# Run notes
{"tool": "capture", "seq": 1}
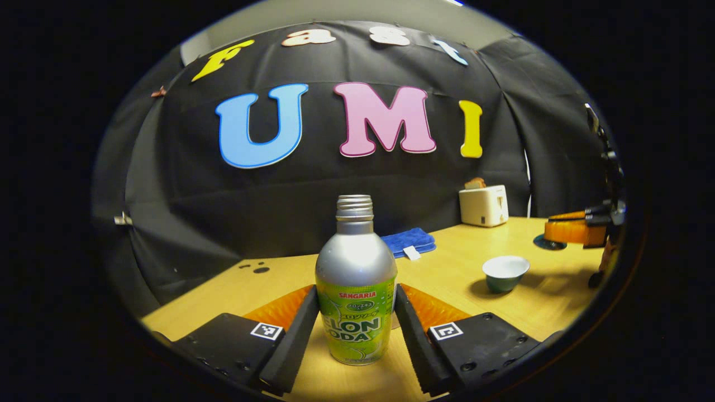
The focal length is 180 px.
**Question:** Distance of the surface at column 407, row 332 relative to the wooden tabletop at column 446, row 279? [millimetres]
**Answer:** Close to 252 mm.

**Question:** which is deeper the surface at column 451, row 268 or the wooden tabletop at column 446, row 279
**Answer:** The farther one is the surface at column 451, row 268.

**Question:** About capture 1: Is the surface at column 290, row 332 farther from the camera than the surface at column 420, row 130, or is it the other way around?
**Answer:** That would be the surface at column 420, row 130.

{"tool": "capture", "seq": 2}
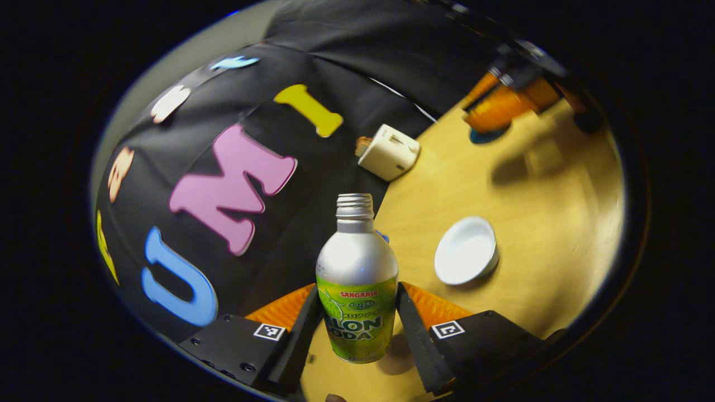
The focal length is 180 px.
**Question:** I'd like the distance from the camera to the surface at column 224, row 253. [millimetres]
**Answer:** About 355 mm from the camera.

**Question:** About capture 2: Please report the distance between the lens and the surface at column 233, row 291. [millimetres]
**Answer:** 336 mm or so.

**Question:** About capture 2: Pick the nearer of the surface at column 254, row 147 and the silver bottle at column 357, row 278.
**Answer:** the silver bottle at column 357, row 278

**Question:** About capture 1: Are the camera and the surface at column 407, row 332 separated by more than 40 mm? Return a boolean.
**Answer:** true

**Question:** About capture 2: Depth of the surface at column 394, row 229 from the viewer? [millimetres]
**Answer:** That's 453 mm.

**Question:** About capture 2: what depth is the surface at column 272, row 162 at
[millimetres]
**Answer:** 476 mm from the camera.

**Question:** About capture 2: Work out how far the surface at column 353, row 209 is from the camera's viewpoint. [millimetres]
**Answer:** Approximately 113 mm.

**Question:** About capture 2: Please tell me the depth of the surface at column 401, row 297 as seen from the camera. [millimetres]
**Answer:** Roughly 113 mm from the viewpoint.

